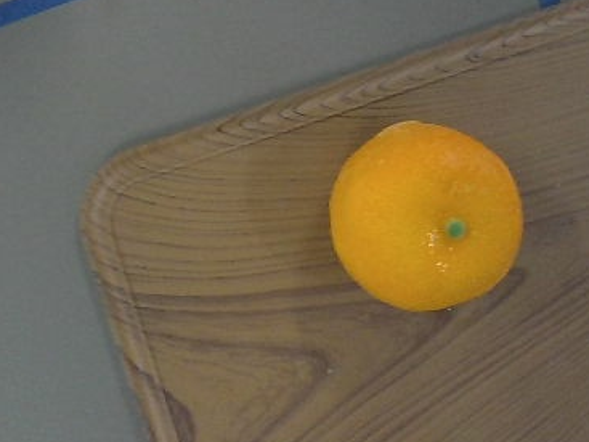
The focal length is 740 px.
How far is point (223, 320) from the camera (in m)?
0.328
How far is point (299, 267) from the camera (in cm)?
33.0
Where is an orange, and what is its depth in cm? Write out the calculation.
Pixel: (422, 203)
Edges: (331, 215), (522, 215)
Span in pixels = 522 − 331 = 191 px
True span ≈ 7.2 cm
Depth = focal length × true span ÷ span in pixels = 740 × 7.2 ÷ 191 = 27.9 cm
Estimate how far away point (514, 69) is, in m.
0.334
